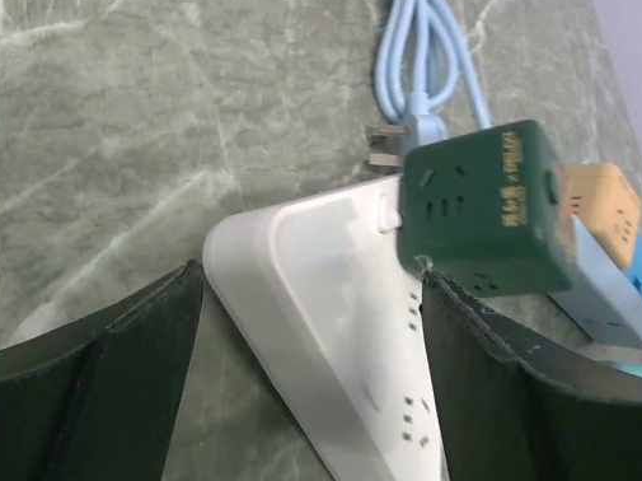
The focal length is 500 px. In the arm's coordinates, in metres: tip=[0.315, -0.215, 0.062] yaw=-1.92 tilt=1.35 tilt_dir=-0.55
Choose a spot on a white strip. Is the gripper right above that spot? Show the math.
White strip: at (332, 345)
Spot straight below the gripper: (298, 282)
Error right in the image ~ 0.017 m
Error up in the image ~ -0.017 m
Image right, in the arm's axes = (cos(yaw), sin(yaw)) = (cos(-1.92), sin(-1.92)) = (-0.342, -0.940)
Image up, in the arm's axes = (-sin(yaw), cos(yaw)) = (0.940, -0.342)
Move = error right * image right + error up * image up = 0.017 * (-0.342, -0.940) + (-0.017) * (0.940, -0.342) = (-0.022, -0.010) m
Target = tip + move = (0.315, -0.215) + (-0.022, -0.010) = (0.293, -0.225) m
Distance to move = sqrt((-0.022)**2 + (-0.010)**2) = 0.024 m
Lined up (within 0.02 m)? 0.024 >= 0.02, so no
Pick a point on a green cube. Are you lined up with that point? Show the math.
Green cube: at (478, 210)
Spot straight below the gripper: (298, 282)
Error right in the image ~ 0.061 m
Error up in the image ~ 0.033 m
Image right, in the arm's axes = (cos(yaw), sin(yaw)) = (cos(-1.92), sin(-1.92)) = (-0.342, -0.940)
Image up, in the arm's axes = (-sin(yaw), cos(yaw)) = (0.940, -0.342)
Move = error right * image right + error up * image up = 0.061 * (-0.342, -0.940) + 0.033 * (0.940, -0.342) = (0.010, -0.069) m
Target = tip + move = (0.315, -0.215) + (0.010, -0.069) = (0.325, -0.284) m
Distance to move = sqrt(0.010**2 + (-0.069)**2) = 0.070 m
Lined up (within 0.02 m)? 0.070 >= 0.02, so no
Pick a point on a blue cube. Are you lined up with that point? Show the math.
Blue cube: at (618, 285)
Spot straight below the gripper: (298, 282)
Error right in the image ~ 0.274 m
Error up in the image ~ 0.050 m
Image right, in the arm's axes = (cos(yaw), sin(yaw)) = (cos(-1.92), sin(-1.92)) = (-0.342, -0.940)
Image up, in the arm's axes = (-sin(yaw), cos(yaw)) = (0.940, -0.342)
Move = error right * image right + error up * image up = 0.274 * (-0.342, -0.940) + 0.050 * (0.940, -0.342) = (-0.047, -0.275) m
Target = tip + move = (0.315, -0.215) + (-0.047, -0.275) = (0.268, -0.490) m
Distance to move = sqrt((-0.047)**2 + (-0.275)**2) = 0.279 m
Lined up (within 0.02 m)? 0.279 >= 0.02, so no
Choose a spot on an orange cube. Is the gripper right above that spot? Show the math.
Orange cube: at (605, 204)
Spot straight below the gripper: (298, 282)
Error right in the image ~ 0.236 m
Error up in the image ~ 0.093 m
Image right, in the arm's axes = (cos(yaw), sin(yaw)) = (cos(-1.92), sin(-1.92)) = (-0.342, -0.940)
Image up, in the arm's axes = (-sin(yaw), cos(yaw)) = (0.940, -0.342)
Move = error right * image right + error up * image up = 0.236 * (-0.342, -0.940) + 0.093 * (0.940, -0.342) = (0.007, -0.254) m
Target = tip + move = (0.315, -0.215) + (0.007, -0.254) = (0.322, -0.469) m
Distance to move = sqrt(0.007**2 + (-0.254)**2) = 0.254 m
Lined up (within 0.02 m)? 0.254 >= 0.02, so no
